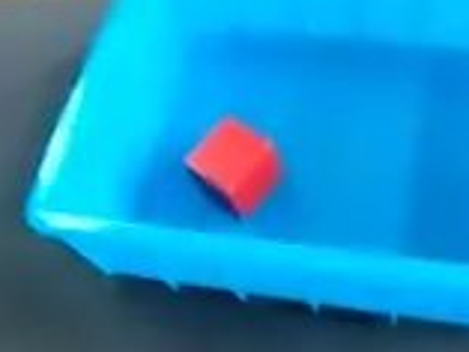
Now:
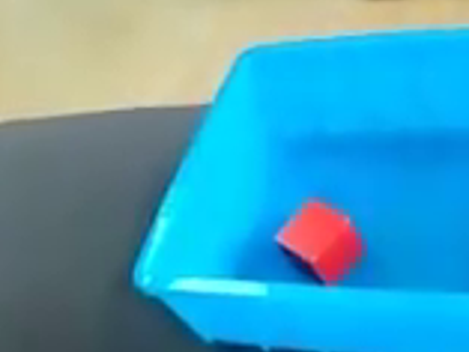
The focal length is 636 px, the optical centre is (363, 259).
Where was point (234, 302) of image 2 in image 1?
[143, 244]
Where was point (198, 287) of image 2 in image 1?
[102, 227]
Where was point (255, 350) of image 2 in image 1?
[161, 286]
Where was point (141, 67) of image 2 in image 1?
out of view
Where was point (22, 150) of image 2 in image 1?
out of view
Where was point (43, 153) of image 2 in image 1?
out of view
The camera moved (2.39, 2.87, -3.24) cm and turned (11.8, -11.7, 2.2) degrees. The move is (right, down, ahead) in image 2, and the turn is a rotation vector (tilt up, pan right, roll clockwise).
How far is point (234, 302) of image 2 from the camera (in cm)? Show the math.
In image 1: (143, 244)
Lens distortion: too large to triangulate
Estimated depth ≈ 27.6 cm
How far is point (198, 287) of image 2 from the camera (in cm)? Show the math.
In image 1: (102, 227)
Lens distortion: too large to triangulate
Estimated depth ≈ 27.1 cm
